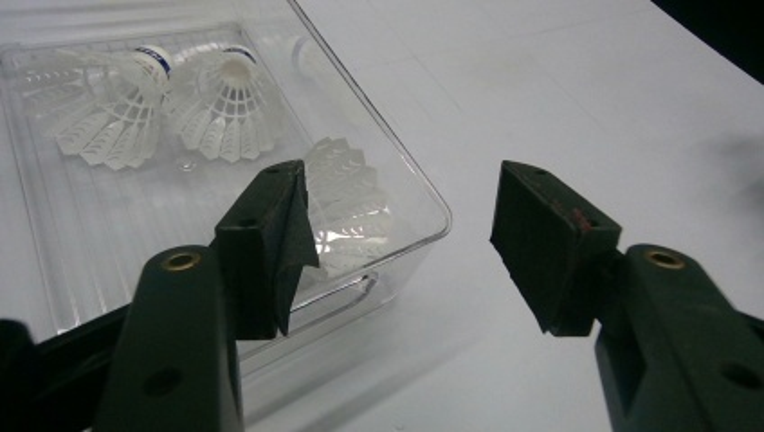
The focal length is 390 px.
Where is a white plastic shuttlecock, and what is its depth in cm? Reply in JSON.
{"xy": [224, 110], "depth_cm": 24.6}
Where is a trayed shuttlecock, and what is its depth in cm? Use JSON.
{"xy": [352, 220], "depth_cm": 18.8}
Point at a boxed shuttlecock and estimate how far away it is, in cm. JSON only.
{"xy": [152, 116], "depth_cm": 23.1}
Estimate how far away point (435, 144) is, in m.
0.285
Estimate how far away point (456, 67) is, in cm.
34.2
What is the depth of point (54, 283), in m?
0.179
